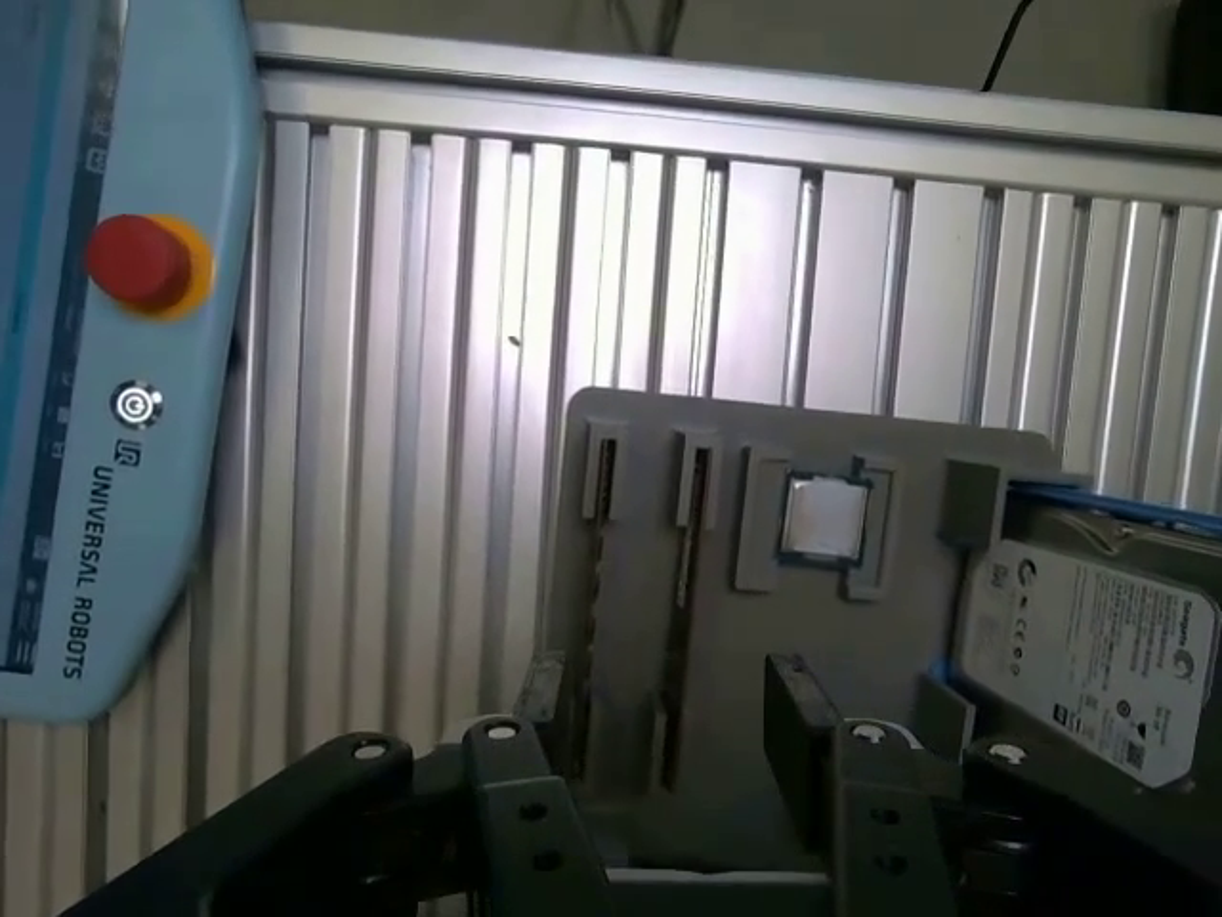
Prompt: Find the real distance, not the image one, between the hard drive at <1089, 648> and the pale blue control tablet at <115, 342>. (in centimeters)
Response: 34.7

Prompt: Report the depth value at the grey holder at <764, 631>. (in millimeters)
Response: 315

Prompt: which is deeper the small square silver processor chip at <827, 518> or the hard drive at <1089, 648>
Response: small square silver processor chip

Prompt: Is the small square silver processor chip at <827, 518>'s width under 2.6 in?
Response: Yes.

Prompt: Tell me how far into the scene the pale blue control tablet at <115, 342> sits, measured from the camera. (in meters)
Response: 0.265

